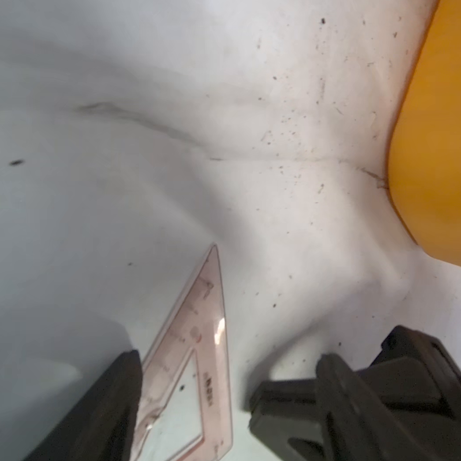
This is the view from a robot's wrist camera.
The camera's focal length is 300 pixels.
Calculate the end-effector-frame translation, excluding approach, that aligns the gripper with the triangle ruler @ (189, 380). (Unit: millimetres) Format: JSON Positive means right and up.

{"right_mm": -15, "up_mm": -13}

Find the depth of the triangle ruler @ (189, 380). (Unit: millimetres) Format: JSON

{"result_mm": 106}

